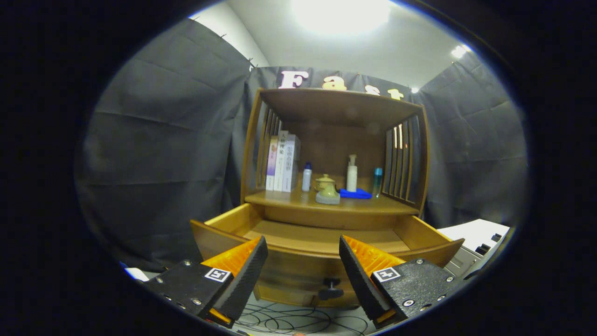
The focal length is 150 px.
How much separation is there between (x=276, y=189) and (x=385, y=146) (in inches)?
22.44

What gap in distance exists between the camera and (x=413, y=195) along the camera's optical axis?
0.43 m

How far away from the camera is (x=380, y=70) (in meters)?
1.67

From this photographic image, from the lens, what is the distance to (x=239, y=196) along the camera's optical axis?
103.8 centimetres

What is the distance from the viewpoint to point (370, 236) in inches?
16.61

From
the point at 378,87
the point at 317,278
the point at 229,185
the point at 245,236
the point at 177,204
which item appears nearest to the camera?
the point at 317,278

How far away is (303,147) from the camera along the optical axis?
0.74 metres

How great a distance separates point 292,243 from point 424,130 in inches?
21.46

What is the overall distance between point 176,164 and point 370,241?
1032mm

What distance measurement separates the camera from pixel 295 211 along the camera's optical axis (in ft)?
1.64

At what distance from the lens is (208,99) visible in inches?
31.37

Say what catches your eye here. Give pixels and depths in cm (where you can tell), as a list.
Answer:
- blue cloth (356, 194): 55.1 cm
- dark knob (331, 290)
- white box (475, 235)
- yellow lidded jar (323, 181): 60.8 cm
- white pump bottle (351, 174): 63.3 cm
- wooden top shelf (341, 105): 46.3 cm

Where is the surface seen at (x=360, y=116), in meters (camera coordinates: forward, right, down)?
(0.540, 0.231, -0.265)

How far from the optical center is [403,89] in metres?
1.25

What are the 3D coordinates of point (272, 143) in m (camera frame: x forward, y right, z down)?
(0.579, -0.119, -0.137)

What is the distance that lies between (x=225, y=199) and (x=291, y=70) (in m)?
1.59

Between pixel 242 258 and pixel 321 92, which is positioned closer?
pixel 242 258

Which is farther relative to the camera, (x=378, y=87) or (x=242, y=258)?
(x=378, y=87)
